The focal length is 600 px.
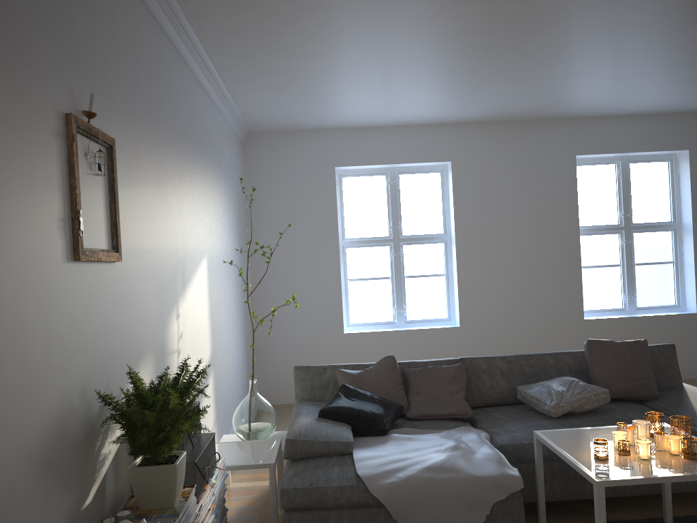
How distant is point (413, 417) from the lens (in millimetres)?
3628

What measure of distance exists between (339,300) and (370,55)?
2.78 metres

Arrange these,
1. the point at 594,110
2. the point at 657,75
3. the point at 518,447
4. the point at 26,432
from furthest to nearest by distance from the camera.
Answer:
the point at 594,110, the point at 657,75, the point at 518,447, the point at 26,432

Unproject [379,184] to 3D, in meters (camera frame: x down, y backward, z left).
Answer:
(-0.92, -6.47, -0.33)

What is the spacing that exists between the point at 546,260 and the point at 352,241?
2.03 m

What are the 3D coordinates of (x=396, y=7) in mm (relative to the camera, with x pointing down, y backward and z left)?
(-1449, -3325, -264)

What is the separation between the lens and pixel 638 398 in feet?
12.4

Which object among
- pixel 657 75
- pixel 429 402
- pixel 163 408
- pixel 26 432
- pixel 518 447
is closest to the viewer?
pixel 26 432

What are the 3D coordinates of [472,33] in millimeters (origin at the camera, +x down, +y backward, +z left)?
(-1481, -3767, -775)

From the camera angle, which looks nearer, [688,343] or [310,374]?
[310,374]

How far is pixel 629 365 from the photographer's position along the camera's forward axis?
381cm

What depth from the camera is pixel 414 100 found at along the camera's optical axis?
5.25m

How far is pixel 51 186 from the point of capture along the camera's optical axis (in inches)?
70.2

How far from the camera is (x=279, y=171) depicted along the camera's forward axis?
243 inches

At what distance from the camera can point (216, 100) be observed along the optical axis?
181 inches

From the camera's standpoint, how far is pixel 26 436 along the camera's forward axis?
1561mm

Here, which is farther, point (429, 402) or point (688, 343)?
point (688, 343)

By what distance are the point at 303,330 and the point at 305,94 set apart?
2419mm

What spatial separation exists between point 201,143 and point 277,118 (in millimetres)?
1696

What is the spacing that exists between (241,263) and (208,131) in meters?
1.59

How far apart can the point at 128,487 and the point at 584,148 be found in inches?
220

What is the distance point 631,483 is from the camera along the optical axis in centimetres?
233

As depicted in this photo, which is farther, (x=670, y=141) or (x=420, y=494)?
(x=670, y=141)
